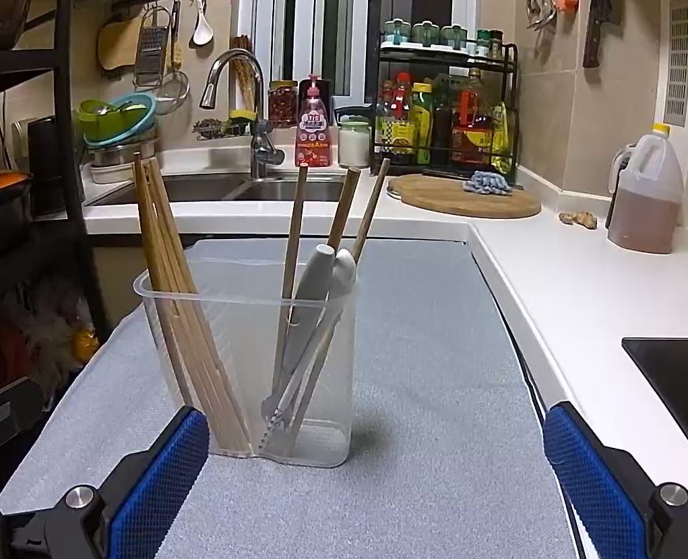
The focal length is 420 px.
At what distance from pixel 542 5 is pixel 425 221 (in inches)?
26.89

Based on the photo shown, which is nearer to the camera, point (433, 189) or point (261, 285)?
point (261, 285)

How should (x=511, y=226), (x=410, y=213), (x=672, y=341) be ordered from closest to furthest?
(x=672, y=341)
(x=511, y=226)
(x=410, y=213)

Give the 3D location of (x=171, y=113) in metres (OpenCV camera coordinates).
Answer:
(-0.584, -0.557, 1.224)

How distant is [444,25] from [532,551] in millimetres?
1376

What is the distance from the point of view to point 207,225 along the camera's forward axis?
76.5cm

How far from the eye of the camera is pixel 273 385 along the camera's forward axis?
284mm

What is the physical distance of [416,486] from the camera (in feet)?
0.93

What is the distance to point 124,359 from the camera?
0.43 m

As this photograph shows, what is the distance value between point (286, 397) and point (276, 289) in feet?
0.26

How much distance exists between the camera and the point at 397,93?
1015mm

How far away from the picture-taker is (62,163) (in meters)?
0.69

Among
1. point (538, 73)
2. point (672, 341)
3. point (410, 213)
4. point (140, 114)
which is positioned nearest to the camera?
point (672, 341)

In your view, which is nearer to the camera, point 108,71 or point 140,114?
point 140,114

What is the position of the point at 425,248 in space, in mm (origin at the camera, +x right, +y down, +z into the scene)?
(140, -54, 705)

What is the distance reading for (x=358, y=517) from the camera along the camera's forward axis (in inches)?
10.29

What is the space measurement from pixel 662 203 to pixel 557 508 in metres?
0.62

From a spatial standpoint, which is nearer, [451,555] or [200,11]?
[451,555]

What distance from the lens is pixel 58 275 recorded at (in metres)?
0.81

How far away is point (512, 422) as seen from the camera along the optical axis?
1.101 ft

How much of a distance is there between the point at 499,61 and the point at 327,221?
0.73m

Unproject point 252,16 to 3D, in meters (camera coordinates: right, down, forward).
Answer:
(-0.326, -0.896, 1.180)

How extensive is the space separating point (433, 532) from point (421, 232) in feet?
1.84
